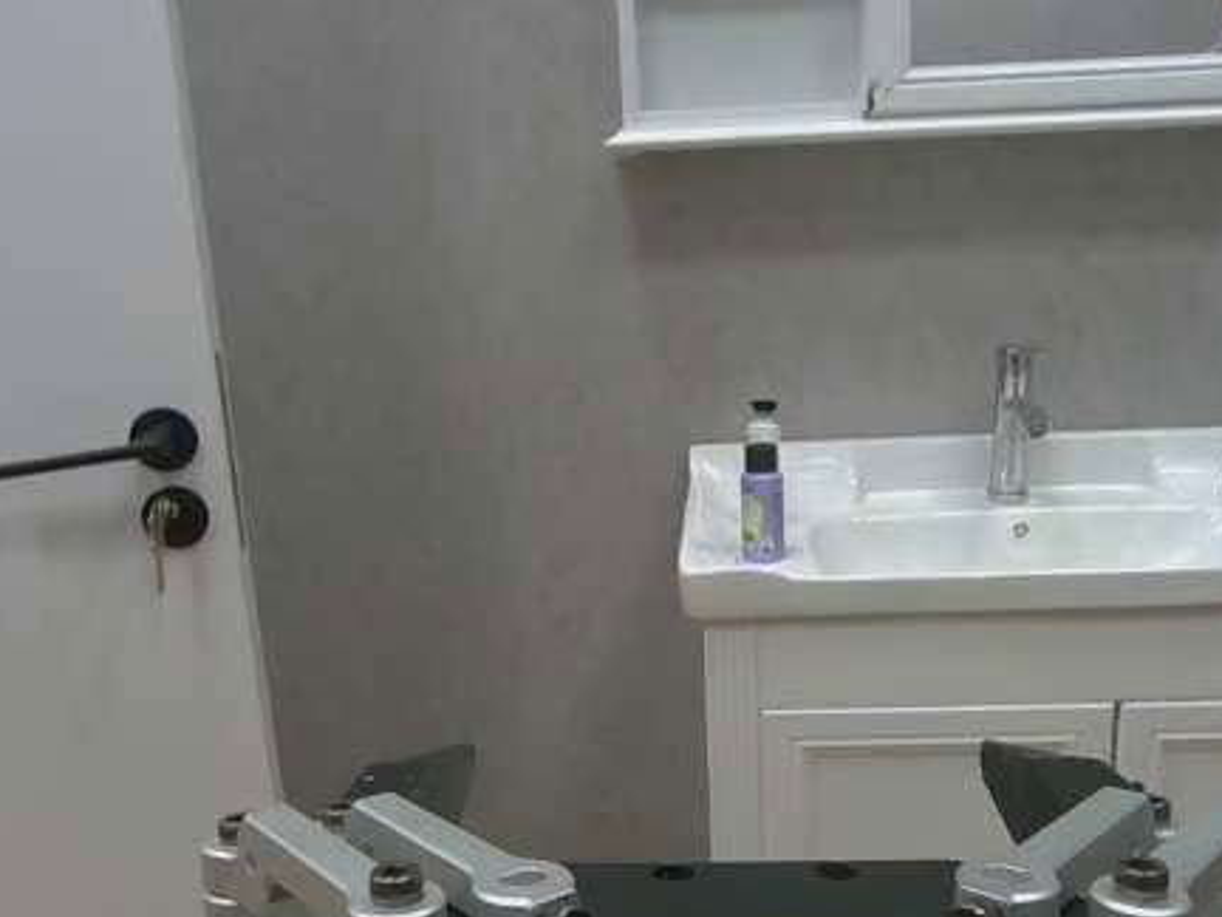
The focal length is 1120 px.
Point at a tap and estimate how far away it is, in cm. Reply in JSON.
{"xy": [1022, 423], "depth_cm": 133.6}
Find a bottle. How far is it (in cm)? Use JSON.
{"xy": [765, 488], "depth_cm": 113.2}
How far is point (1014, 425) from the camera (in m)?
1.344
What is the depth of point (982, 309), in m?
1.393
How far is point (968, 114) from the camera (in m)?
1.238
